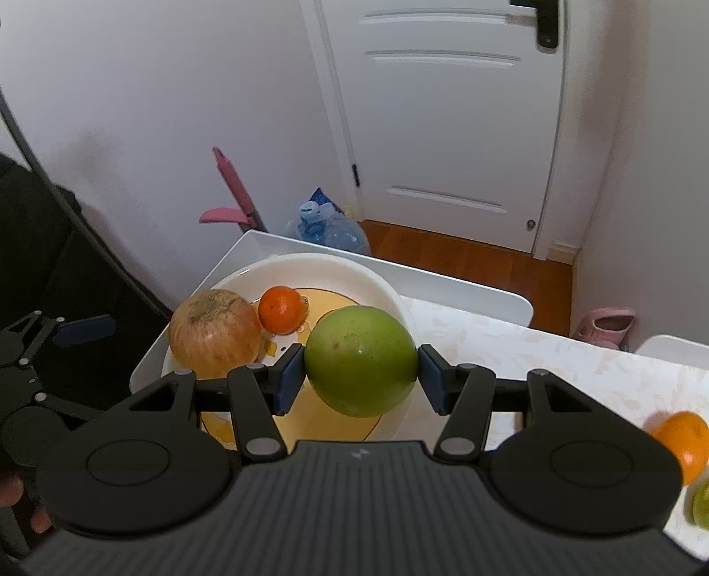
Which one is more distant from the lens: the smooth round green apple near (360, 360) or the surface at (470, 114)? Tell me briefly. -> The surface at (470, 114), I'd say.
So how far is the smooth round green apple near (360, 360) from the surface at (368, 103)? Tell me briefly. -> Looks like 114.9 cm.
Compute the depth of the surface at (197, 371) in camera coordinates. Tell me briefly. -> Around 20.8 cm.
The surface at (243, 94) is how far from the surface at (197, 371)? Tell me briefly. -> They're about 83.7 cm apart.
From the camera, how far is the surface at (118, 149)? Tell me briefly. -> Looks like 52.4 cm.
